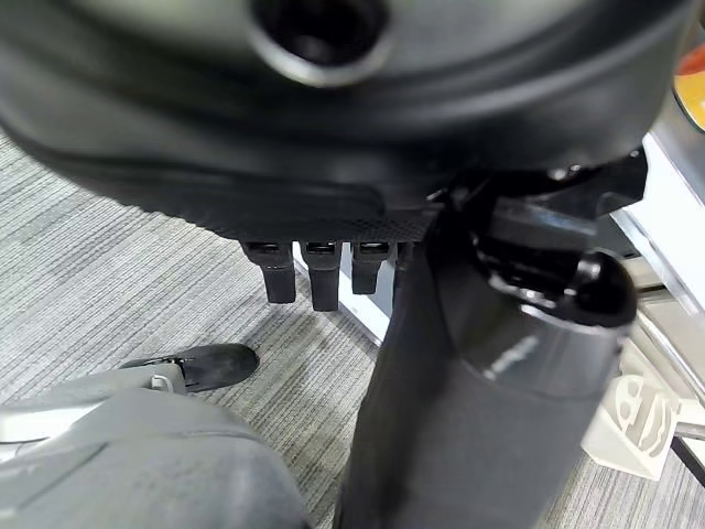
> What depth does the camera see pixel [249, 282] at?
56.9 cm.
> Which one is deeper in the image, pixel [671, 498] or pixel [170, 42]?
Pixel [671, 498].
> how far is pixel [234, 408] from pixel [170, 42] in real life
55.9 cm.
